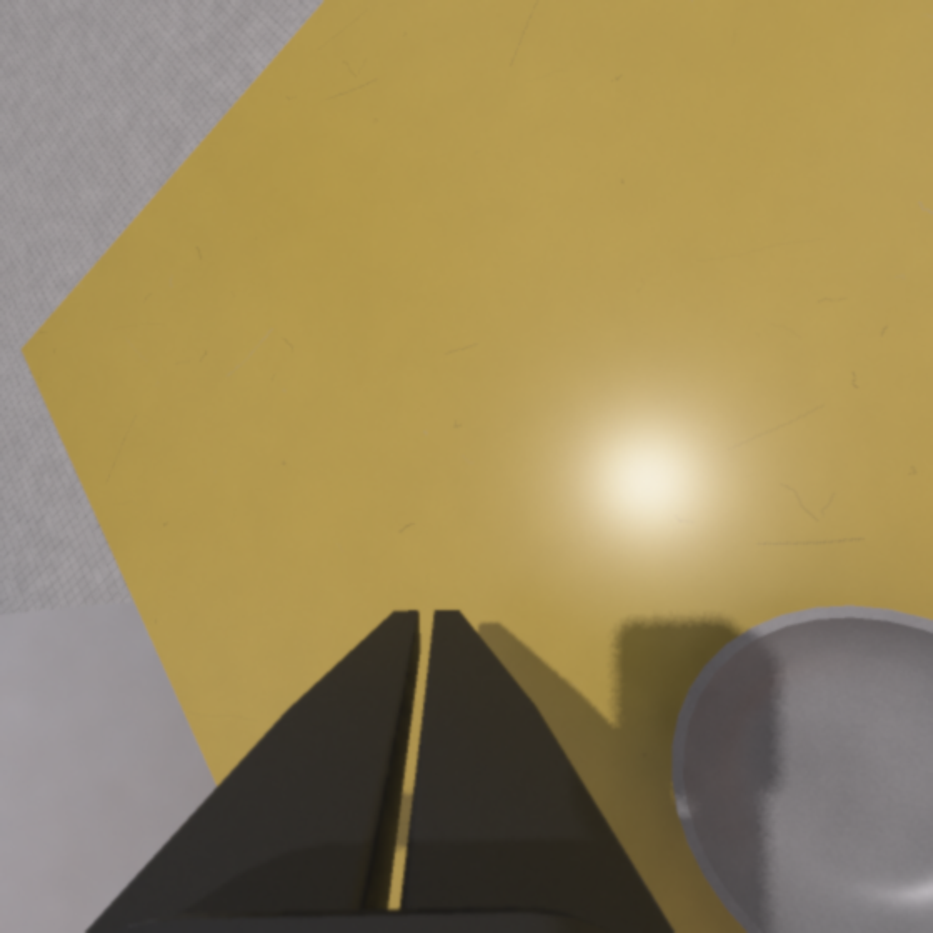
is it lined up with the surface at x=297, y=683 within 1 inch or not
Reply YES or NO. NO.
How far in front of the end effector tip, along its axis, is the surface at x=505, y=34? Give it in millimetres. Approx. 128 millimetres.
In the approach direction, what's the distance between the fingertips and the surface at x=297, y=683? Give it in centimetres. Looks like 6.0 centimetres.
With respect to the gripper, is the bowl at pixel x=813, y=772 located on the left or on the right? Easy: right.
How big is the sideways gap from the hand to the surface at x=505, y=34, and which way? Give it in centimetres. About 3.0 centimetres to the right.
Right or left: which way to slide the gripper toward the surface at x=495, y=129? From what I can see, right.
